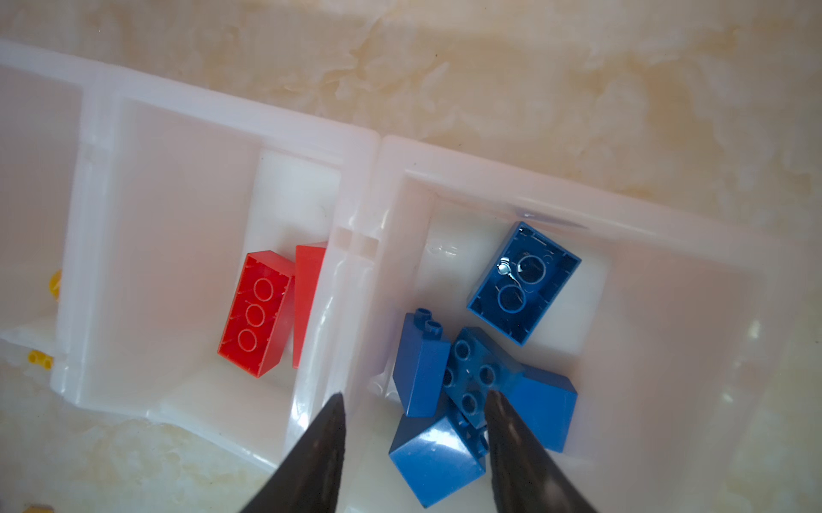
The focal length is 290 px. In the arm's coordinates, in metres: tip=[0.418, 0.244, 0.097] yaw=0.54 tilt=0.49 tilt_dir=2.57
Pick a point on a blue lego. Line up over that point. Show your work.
Blue lego: at (532, 268)
Spot straight below the gripper: (433, 352)
Gap right in the image: about 0.046 m
Gap up in the image: about 0.039 m
Image right, in the arm's axes = (cos(yaw), sin(yaw)) = (cos(0.54), sin(0.54)) = (0.858, 0.514)
Image up, in the arm's axes = (-sin(yaw), cos(yaw)) = (-0.514, 0.858)
Move = gap right * image right + gap up * image up = 0.046 * (0.858, 0.514) + 0.039 * (-0.514, 0.858) = (0.019, 0.057) m
Goal = tip + move = (0.418, 0.244) + (0.019, 0.057) = (0.437, 0.301) m
Distance to move = sqrt(0.019^2 + 0.057^2) = 0.060 m
Lined up before the move (within 0.02 m)? 0.060 >= 0.02, so no
